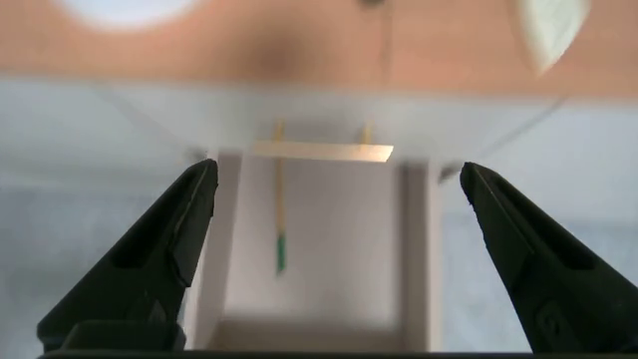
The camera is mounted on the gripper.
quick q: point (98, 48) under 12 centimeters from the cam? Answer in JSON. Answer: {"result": false}
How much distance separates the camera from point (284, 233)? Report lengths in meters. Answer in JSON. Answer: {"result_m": 0.610}
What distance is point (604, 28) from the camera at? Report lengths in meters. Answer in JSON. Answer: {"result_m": 0.259}
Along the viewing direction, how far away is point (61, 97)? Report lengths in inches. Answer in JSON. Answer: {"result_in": 12.0}
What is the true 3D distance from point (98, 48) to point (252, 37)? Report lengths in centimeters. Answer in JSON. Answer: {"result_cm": 11.8}
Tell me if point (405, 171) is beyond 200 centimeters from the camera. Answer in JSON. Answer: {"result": false}
